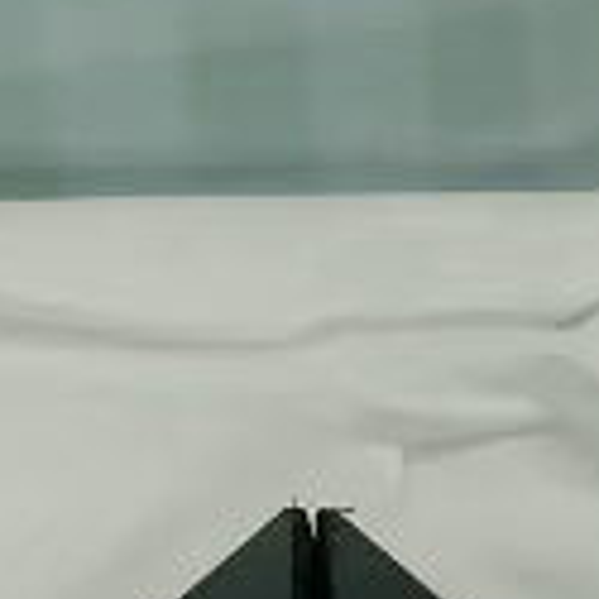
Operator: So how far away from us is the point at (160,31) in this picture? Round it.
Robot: 33 centimeters
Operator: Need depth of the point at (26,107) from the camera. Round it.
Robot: 31 centimeters
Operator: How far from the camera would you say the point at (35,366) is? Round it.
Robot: 31 centimeters
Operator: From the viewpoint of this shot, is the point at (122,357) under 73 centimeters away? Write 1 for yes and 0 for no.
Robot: 1
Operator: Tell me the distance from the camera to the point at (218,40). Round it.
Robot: 33 centimeters
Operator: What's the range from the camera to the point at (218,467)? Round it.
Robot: 33 centimeters
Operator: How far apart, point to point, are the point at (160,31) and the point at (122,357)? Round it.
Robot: 9 centimeters
